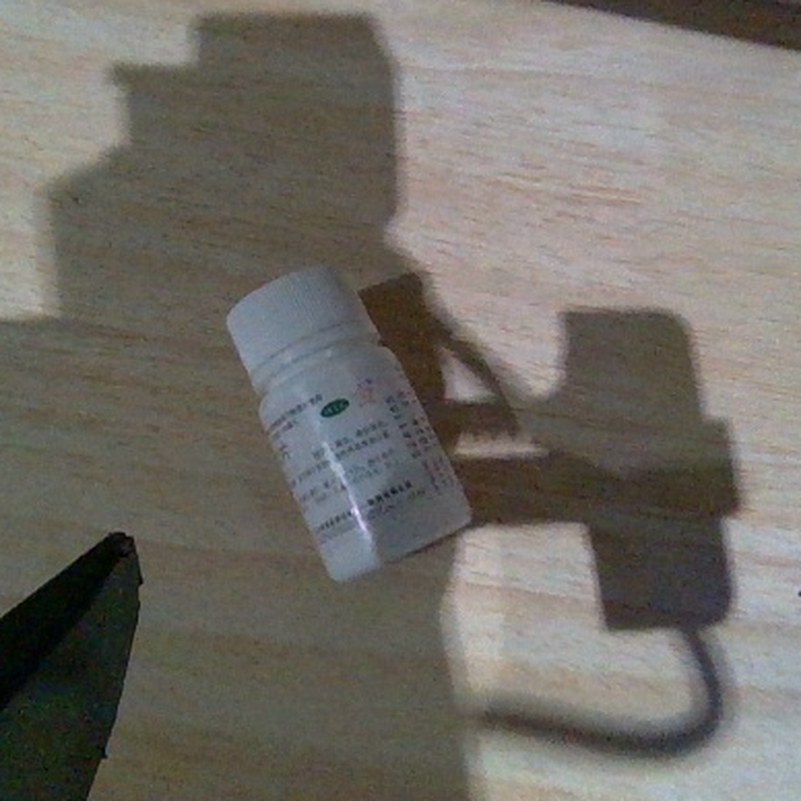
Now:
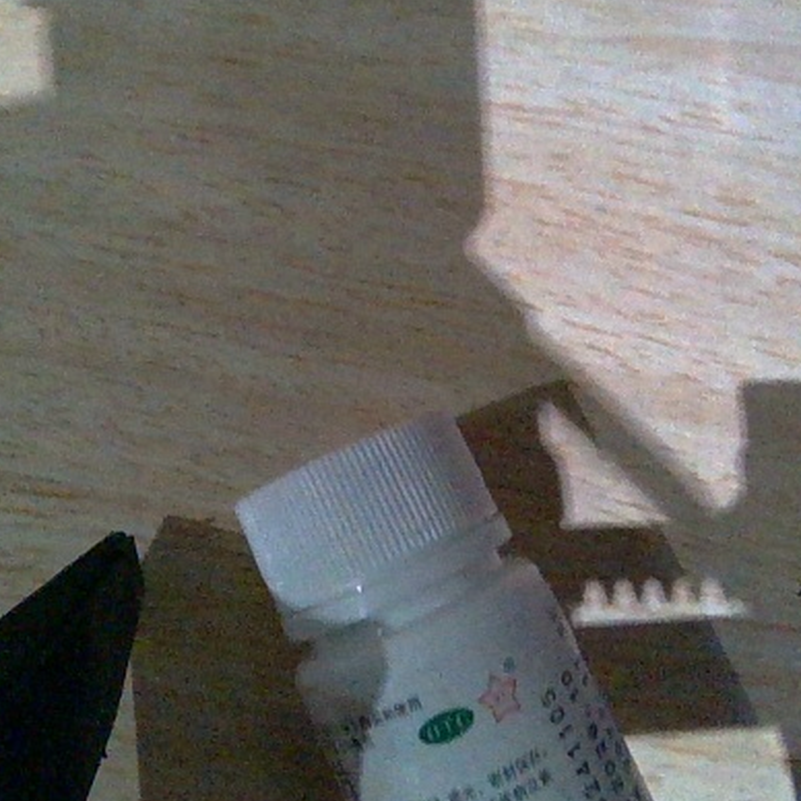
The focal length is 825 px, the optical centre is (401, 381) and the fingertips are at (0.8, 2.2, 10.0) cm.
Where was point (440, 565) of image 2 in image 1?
[332, 335]
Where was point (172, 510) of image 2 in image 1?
[191, 343]
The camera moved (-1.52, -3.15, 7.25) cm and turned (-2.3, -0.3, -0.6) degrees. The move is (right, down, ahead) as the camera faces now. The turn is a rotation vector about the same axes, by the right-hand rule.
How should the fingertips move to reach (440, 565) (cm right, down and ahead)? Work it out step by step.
Same point in image 1: (332, 335)
Lens distortion: small
With the camera's turn undone = (332, 335) rotated by (2.3, 0.3, 0.6) degrees = (337, 301)
Shift in y = 301 - 565 = -264 px
Pixels from centre = 301 - 381 = -80 px
Depth = (focal length · move down - pixels from centre · move ahead) / shift = (825 · (-3.15) - (-80) · 7.25) / (-264) = (-2598.75 - (-580)) / (-264) = -2018.75 / (-264) = 7.6 cm
Right of the camera = (x - centre x) · depth / focal length = (440 - 401) · 7.6 / 825 = 0.4 cm
Down from the camera = (y - centre y) · depth / focal length = (565 - 381) · 7.6 / 825 = 1.7 cm
Offset = (right, down, depth) - fingertips = (0.4, 1.7, 7.6) - (0.8, 2.2, 10.0) = (-0.4, -0.5, -2.4) cm
Between the fingers? maybe
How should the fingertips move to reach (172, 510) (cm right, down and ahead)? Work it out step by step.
Same point in image 1: (191, 343)
Lens distortion: small
With the camera's turn undone = (191, 343) rotated by (2.3, 0.3, 0.6) degrees = (196, 308)
Shift in y = 308 - 510 = -202 px
Pixels from centre = 308 - 381 = -73 px
Depth = (focal length · move down - pixels from centre · move ahead) / shift = (825 · (-3.15) - (-73) · 7.25) / (-202) = (-2598.75 - (-529.25)) / (-202) = -2069.5 / (-202) = 10.2 cm
Right of the camera = (x - centre x) · depth / focal length = (172 - 401) · 10.2 / 825 = -2.8 cm
Down from the camera = (y - centre y) · depth / focal length = (510 - 381) · 10.2 / 825 = 1.6 cm
Offset = (right, down, depth) - fingertips = (-2.8, 1.6, 10.2) - (0.8, 2.2, 10.0) = (-3.6, -0.6, 0.2) cm
Between the fingers? maybe
